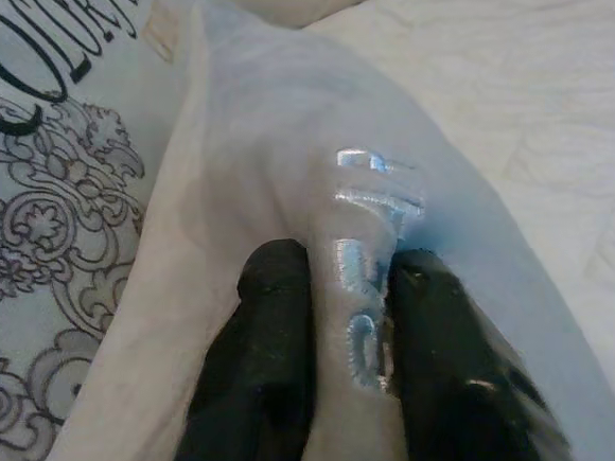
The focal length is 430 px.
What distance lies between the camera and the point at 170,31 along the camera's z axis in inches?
18.39

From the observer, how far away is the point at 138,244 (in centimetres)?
22.1

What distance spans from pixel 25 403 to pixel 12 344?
0.021m

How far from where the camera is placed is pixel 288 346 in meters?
0.061

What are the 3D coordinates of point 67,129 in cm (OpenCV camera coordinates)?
(-12.5, -5.2, 22.7)

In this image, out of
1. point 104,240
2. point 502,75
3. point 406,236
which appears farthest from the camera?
point 502,75

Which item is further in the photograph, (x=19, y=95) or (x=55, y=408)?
(x=19, y=95)

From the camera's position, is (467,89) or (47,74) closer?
(47,74)

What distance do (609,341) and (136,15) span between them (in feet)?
1.526

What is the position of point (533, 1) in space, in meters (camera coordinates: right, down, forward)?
(0.324, -0.328, 0.618)

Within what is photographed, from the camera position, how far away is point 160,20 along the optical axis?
46.1 cm

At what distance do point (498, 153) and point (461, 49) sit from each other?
247 millimetres

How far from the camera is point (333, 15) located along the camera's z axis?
90.8cm

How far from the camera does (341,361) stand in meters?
0.065

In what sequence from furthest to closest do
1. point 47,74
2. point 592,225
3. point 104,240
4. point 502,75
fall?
1. point 502,75
2. point 592,225
3. point 47,74
4. point 104,240

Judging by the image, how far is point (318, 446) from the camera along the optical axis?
0.063m

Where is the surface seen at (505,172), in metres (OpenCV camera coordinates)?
(0.188, -0.055, 0.411)

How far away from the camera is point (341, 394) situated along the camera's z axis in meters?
0.064

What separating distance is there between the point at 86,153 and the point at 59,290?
0.089 m

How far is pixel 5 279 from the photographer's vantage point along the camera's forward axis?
0.512 feet

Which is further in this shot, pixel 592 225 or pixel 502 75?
pixel 502 75

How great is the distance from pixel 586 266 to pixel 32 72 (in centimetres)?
37.5

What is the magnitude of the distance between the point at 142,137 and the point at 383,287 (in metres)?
0.253
